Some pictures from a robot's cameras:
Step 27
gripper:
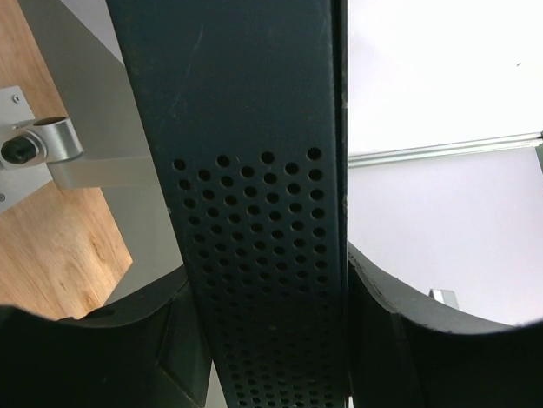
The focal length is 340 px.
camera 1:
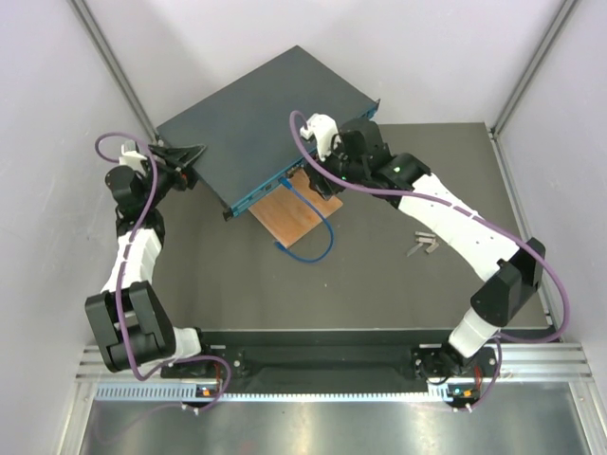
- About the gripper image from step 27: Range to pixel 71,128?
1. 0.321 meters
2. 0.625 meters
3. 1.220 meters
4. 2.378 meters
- 1
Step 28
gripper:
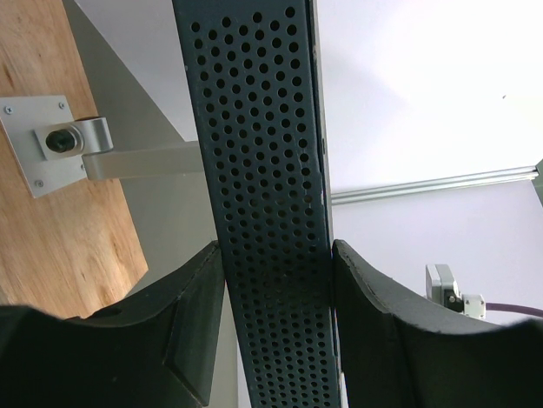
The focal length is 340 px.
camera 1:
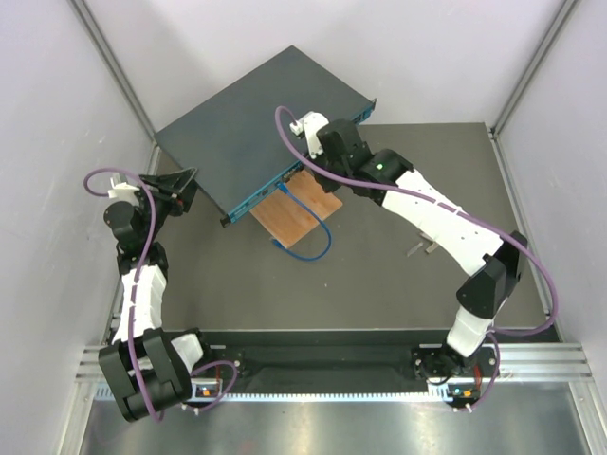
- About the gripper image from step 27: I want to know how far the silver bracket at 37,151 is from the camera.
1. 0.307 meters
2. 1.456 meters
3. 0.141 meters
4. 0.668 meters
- 1
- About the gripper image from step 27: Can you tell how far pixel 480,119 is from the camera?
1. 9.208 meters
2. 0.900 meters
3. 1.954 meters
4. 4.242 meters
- 2
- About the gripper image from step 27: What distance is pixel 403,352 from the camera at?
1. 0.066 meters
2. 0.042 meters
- 1
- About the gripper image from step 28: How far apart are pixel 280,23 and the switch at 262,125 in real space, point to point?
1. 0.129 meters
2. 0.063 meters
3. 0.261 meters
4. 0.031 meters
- 4
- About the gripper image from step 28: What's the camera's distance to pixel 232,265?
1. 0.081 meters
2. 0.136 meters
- 2
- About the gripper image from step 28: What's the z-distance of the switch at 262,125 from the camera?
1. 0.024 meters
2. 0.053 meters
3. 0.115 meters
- 3
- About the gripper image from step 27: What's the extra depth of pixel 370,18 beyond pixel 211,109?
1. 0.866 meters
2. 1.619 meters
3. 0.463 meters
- 3
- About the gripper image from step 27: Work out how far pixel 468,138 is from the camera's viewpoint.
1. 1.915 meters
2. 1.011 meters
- 2
